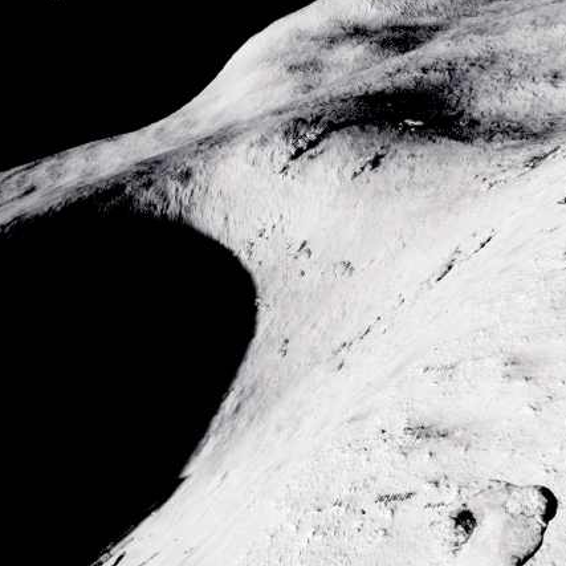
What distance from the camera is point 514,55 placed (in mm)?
74743

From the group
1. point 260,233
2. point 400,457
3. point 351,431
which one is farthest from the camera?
point 260,233

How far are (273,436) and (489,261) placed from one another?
1488 centimetres

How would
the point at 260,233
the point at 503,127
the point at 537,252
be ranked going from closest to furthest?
the point at 537,252 < the point at 503,127 < the point at 260,233

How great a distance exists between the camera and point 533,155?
33.5 m

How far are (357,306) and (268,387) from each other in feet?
30.6

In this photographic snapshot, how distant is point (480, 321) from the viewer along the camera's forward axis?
18.4ft

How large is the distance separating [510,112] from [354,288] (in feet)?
122

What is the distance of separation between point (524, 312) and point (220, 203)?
210ft

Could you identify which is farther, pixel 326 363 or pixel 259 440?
pixel 326 363

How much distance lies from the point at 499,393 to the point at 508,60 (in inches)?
3526

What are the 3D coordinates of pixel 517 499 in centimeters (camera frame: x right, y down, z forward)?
(94, 86, 158)

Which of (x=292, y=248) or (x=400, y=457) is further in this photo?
(x=292, y=248)

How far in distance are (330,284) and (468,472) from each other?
128 feet

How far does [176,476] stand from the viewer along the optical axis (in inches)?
1045

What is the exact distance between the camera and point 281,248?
55.4 metres

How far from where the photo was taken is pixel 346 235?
156 feet

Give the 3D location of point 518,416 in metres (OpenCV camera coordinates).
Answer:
(1.82, 1.03, 3.07)

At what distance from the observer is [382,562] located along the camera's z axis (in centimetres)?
260

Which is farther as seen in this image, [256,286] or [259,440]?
[256,286]

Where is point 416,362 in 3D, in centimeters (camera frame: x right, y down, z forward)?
(188, 112, 573)

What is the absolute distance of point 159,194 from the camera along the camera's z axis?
72.7m

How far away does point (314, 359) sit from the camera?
98.3 feet
